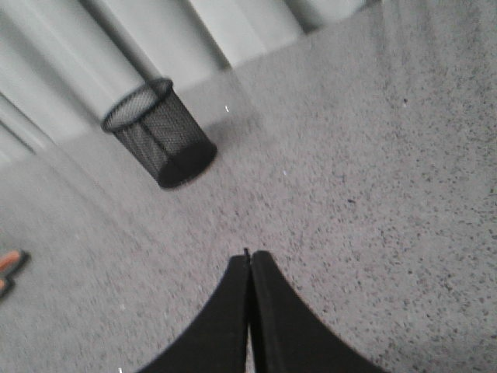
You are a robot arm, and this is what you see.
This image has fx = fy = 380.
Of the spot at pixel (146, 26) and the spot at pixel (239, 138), the spot at pixel (146, 26) is higher.
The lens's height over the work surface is 21.0 cm.
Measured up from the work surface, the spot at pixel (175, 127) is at 5.7 cm.
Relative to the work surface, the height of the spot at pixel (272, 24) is 3.1 cm.
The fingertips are 12.2 cm off the work surface.
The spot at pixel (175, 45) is 6.4 cm above the work surface.
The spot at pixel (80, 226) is 0.0 cm above the work surface.
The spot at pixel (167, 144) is 4.7 cm above the work surface.
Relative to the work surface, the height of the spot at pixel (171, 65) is 4.0 cm.
